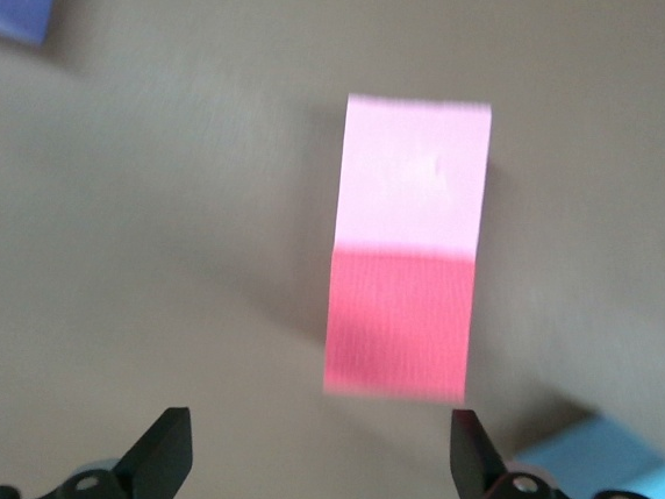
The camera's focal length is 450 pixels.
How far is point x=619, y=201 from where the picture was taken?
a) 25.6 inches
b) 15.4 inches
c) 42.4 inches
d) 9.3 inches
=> d
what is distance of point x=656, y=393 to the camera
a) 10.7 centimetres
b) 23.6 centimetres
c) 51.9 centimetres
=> b
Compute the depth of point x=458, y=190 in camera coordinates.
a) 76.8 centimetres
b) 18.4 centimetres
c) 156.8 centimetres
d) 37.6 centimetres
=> b
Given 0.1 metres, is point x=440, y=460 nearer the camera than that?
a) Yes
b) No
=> b
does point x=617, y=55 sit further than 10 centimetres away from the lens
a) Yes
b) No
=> a
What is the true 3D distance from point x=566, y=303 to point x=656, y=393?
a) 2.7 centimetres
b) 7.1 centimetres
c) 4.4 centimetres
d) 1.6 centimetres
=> b
